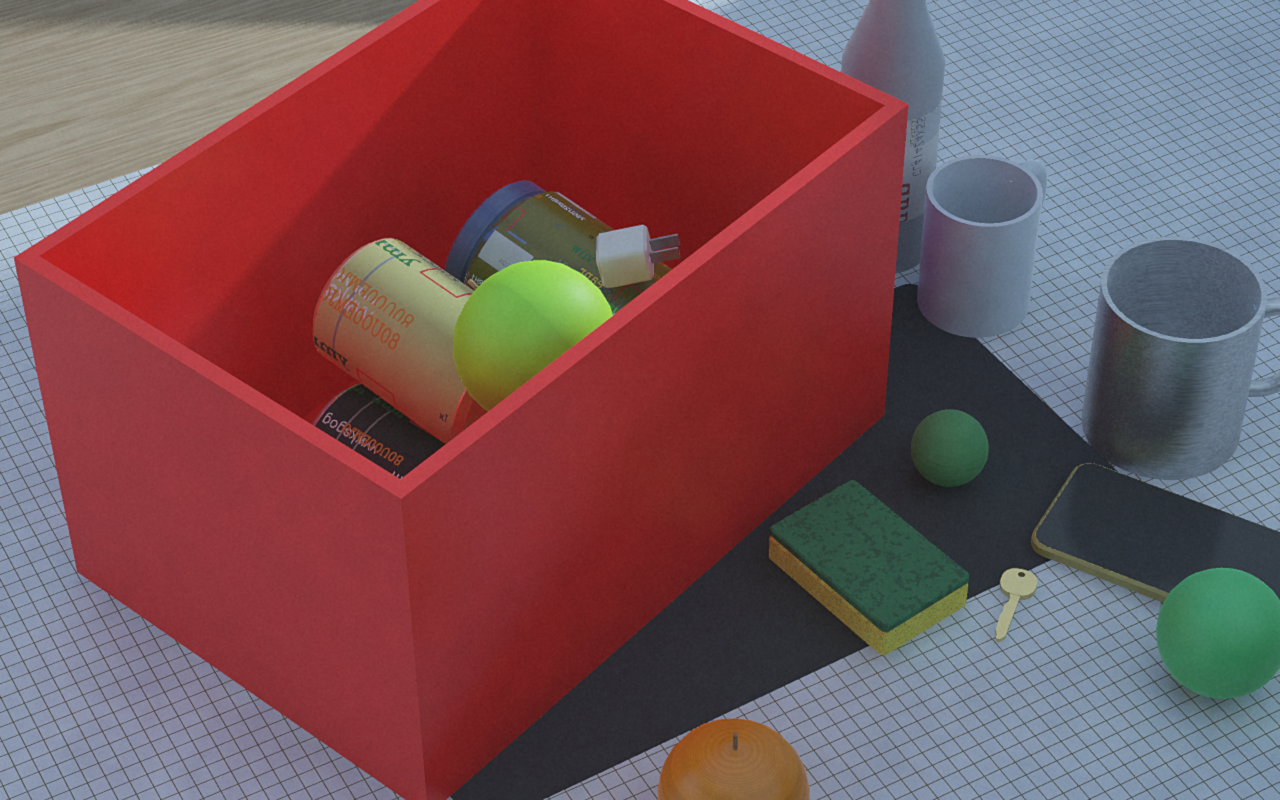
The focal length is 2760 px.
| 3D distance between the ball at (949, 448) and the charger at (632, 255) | 0.2 metres |
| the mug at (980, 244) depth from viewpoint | 1.6 metres |
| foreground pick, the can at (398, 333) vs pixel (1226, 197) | the can at (398, 333) |
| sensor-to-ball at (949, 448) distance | 1.5 metres |
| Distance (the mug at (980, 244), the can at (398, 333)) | 0.4 metres |
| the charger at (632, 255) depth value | 1.4 metres |
